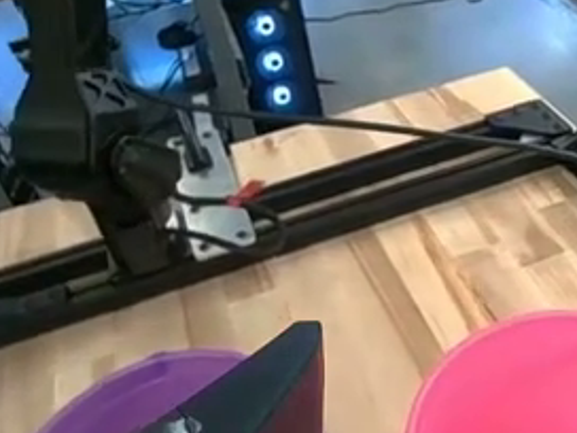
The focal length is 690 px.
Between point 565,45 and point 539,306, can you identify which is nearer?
point 539,306

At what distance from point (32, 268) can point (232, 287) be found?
0.17 m

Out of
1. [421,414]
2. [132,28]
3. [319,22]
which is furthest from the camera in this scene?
[319,22]

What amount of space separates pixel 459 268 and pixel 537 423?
7.09 inches

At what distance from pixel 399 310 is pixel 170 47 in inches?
78.64

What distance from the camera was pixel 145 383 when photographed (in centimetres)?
36.4

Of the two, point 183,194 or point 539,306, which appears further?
point 183,194

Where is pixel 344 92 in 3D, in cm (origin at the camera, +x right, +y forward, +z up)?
(20.9, 246.2, 43.8)

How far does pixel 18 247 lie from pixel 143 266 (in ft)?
0.53

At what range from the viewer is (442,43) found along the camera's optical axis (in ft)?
8.56

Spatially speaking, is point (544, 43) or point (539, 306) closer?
point (539, 306)

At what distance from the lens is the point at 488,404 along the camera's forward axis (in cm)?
34.5

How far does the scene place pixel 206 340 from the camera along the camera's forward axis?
0.52 meters

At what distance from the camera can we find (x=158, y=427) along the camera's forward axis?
0.236 feet

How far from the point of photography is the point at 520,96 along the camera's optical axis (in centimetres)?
68.1

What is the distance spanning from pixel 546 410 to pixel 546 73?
2.19 m

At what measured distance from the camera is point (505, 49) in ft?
8.18

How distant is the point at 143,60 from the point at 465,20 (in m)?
1.26

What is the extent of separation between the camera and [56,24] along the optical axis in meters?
0.47

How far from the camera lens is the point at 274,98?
217.5 cm

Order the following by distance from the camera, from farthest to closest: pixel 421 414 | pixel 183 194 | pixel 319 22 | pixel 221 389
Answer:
pixel 319 22 → pixel 183 194 → pixel 421 414 → pixel 221 389

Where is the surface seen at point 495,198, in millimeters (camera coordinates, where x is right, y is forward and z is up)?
(179, 577, 16)

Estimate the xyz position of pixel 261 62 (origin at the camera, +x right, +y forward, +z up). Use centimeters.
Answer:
(-6.6, 209.7, 45.3)
